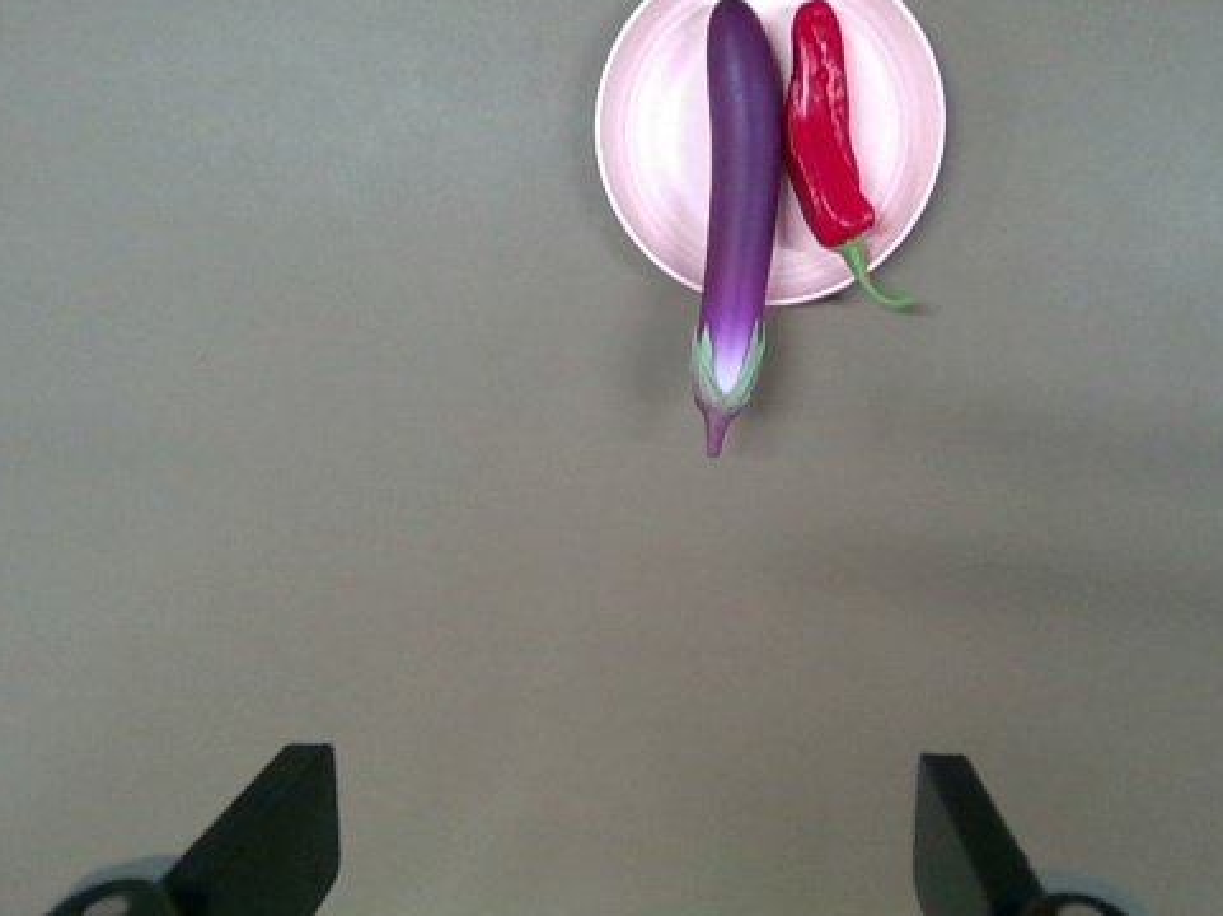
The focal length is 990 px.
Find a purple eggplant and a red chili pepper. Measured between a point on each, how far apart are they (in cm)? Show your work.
Purple eggplant: pixel (741, 64), depth ~ 53.2 cm
Red chili pepper: pixel (819, 148), depth ~ 54.7 cm
Offset across the image ~ 6.1 cm
Depth offset = 54.7 - 53.2 = 1.5 cm
Total distance = sqrt(offset across the image**2 + depth offset**2) = sqrt(6.1**2 + 1.5**2) = 6.3 cm
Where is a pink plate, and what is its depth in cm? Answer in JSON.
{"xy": [649, 95], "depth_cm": 57.3}
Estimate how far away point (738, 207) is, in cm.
53.8
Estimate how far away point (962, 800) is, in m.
0.13
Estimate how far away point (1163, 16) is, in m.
0.56
